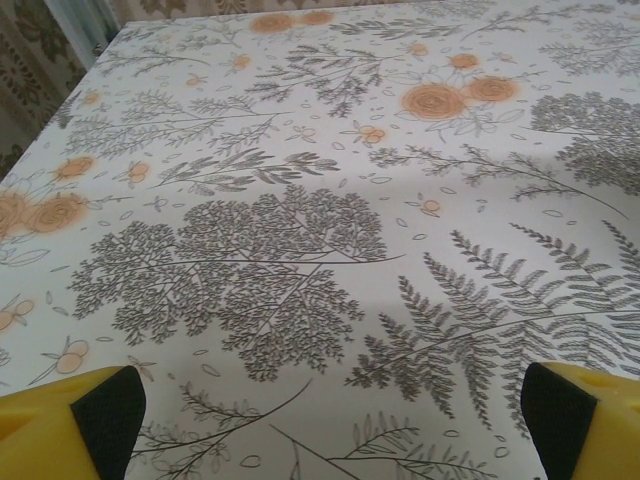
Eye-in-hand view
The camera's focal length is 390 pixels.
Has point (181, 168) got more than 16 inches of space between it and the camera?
no
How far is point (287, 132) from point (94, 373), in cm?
19.3 centimetres
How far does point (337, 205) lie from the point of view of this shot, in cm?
20.8 centimetres
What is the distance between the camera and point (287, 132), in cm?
24.9 centimetres
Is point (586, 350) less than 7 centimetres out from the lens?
no
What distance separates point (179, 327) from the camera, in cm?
17.2 centimetres
